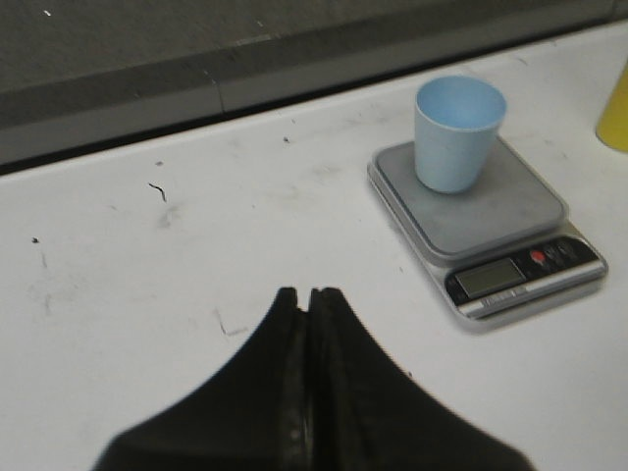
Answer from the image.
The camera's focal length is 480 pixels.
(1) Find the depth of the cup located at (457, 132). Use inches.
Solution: The camera is 15.1 in from the cup located at (457, 132).
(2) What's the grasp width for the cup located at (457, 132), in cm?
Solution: About 7.0 cm across.
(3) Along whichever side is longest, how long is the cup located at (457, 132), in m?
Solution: That's around 0.103 m.
